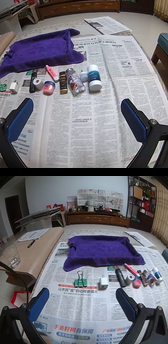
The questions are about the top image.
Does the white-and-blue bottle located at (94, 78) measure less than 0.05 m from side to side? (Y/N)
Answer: Y
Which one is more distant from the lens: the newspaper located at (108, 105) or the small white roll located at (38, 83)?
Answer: small white roll
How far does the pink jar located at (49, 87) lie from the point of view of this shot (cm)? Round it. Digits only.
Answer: 29
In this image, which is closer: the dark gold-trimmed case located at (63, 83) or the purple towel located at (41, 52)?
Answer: dark gold-trimmed case
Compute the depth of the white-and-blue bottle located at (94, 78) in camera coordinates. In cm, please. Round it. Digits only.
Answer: 28
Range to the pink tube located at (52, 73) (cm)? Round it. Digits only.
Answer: 34
